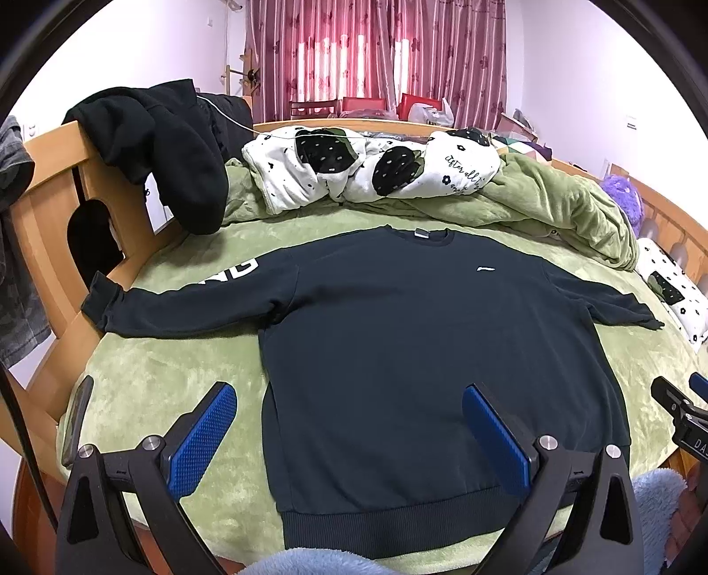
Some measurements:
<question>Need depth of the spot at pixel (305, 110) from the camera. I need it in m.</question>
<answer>It's about 1.827 meters away.</answer>
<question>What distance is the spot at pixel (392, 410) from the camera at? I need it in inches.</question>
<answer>Somewhere near 11.0 inches.</answer>
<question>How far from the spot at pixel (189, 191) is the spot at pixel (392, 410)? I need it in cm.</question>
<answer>About 48.8 centimeters apart.</answer>
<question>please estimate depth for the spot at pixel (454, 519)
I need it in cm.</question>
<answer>About 17.9 centimeters.</answer>
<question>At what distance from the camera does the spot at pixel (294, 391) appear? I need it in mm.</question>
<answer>Estimated at 286 millimeters.</answer>
